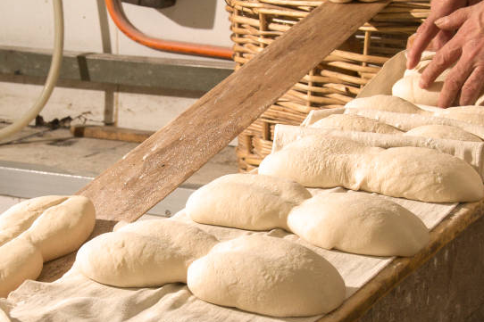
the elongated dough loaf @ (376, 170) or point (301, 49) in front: The elongated dough loaf @ (376, 170).
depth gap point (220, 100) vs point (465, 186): 0.5 m.
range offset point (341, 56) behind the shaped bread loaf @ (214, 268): 1.0 m.
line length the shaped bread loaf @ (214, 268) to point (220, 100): 0.8 m.
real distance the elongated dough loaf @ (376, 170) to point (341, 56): 0.8 m.
